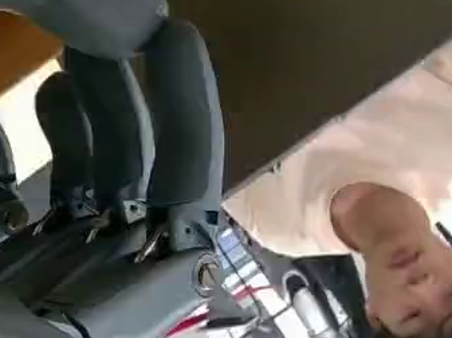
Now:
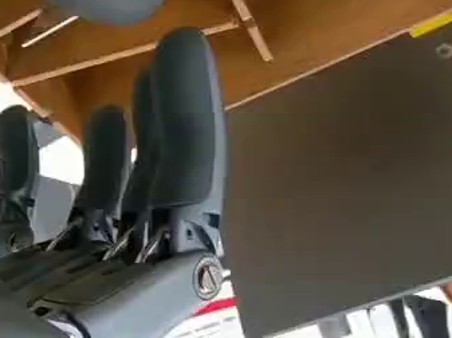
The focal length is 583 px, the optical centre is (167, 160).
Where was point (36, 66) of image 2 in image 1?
out of view
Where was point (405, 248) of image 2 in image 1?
[263, 130]
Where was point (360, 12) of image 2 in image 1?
out of view
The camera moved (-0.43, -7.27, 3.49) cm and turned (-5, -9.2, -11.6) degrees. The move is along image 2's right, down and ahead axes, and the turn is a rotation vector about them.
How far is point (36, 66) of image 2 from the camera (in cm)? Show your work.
In image 1: out of view, so can't triangulate
Estimated depth ≈ 24.4 cm
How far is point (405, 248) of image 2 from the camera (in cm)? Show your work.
In image 1: (263, 130)
Lens distortion: small
Without the rotation = (263, 130) rotated by (5, 9.2, 11.6) degrees = (373, 107)
Parallax in y = 107 - 248 = -141 px
Pixels from centre = 107 - 160 = -53 px
Depth = (focal length * move down - pixels from centre * move ahead) / parallax = (583 * (-7.27) - (-53) * 3.49) / (-141) = (-4238.41 - (-184.97)) / (-141) = -4053.44 / (-141) = 28.7 cm
